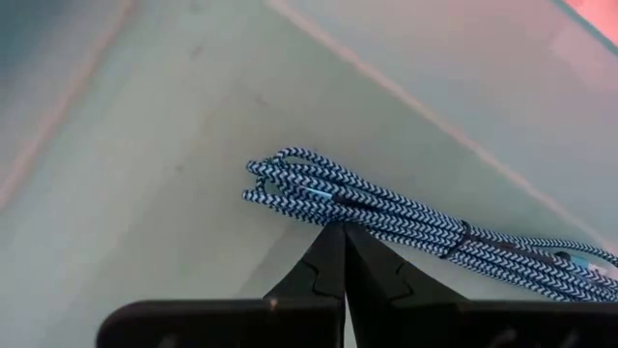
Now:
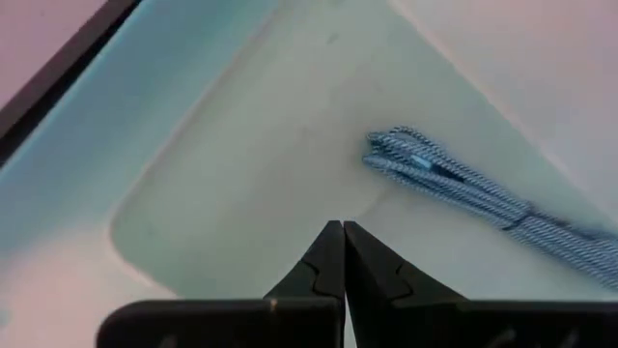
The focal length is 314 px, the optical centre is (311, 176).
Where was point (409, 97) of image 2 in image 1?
[295, 116]
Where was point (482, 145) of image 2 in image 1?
[395, 163]
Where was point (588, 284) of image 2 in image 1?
hidden
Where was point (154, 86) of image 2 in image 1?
out of view
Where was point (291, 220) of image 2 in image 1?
[165, 284]
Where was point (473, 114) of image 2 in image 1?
[379, 127]
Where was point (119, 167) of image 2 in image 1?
out of view
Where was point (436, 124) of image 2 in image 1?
[334, 144]
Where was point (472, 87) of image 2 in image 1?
[373, 95]
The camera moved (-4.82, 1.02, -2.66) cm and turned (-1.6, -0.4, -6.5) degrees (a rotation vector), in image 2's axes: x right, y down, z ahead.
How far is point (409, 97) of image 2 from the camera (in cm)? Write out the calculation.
Same point in image 1: (295, 116)
Lens distortion: small
Without the rotation = (295, 116) rotated by (1.6, 0.4, 6.5) degrees = (305, 106)
Parallax in x = 305 − 409 = -104 px
Pixels from centre = 305 − 311 = -6 px
Depth = (focal length × move right − pixels from centre × move ahead) ÷ parallax = (314 × (-4.82) − (-6) × (-2.66)) ÷ (-104) = (-1513.48 − 15.96) ÷ (-104) = -1529.44 ÷ (-104) = 14.7 cm
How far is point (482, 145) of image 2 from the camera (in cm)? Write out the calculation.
Same point in image 1: (395, 163)
Lens distortion: small
Without the rotation = (395, 163) rotated by (1.6, 0.4, 6.5) degrees = (399, 164)
Parallax in x = 399 − 482 = -83 px
Pixels from centre = 399 − 311 = 88 px
Depth = (focal length × move right − pixels from centre × move ahead) ÷ parallax = (314 × (-4.82) − 88 × (-2.66)) ÷ (-83) = (-1513.48 − (-234.08)) ÷ (-83) = -1279.4 ÷ (-83) = 15.4 cm
